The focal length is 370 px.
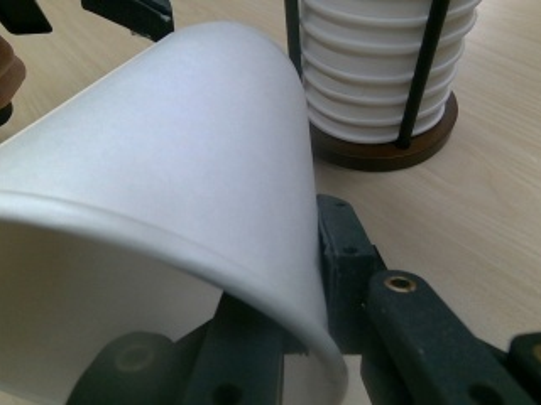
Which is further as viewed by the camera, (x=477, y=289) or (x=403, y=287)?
(x=477, y=289)

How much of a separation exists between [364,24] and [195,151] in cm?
12.1

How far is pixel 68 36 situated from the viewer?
0.34m

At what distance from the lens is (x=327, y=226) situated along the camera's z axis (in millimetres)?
88

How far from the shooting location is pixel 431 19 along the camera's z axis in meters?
0.14

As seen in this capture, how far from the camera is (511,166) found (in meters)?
0.20

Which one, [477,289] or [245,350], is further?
[477,289]

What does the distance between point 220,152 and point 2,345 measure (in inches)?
3.15

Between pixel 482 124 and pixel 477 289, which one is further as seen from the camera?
pixel 482 124

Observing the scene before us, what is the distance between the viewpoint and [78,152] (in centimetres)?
5.9

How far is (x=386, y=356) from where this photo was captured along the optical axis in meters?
0.07

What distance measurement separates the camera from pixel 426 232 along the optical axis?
0.18 meters

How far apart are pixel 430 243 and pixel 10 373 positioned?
16.7 cm

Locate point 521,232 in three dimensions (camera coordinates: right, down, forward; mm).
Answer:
(122, 14, 176)

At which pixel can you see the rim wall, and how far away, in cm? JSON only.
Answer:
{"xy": [281, 279], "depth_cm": 6.4}

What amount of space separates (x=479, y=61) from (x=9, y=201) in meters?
0.31

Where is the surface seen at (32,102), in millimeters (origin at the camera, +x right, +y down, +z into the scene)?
(-177, -75, 274)

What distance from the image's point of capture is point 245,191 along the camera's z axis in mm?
69
